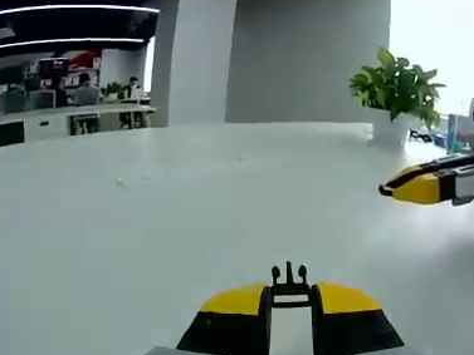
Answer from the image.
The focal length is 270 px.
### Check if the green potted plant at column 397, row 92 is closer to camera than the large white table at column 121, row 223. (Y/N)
N

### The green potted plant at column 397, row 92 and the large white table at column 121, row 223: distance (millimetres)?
875 mm

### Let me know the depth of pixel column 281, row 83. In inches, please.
117.6 in

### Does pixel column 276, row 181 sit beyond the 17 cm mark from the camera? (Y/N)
Y

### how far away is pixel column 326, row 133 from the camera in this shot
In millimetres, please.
1021 mm

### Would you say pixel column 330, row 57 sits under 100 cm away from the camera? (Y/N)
N

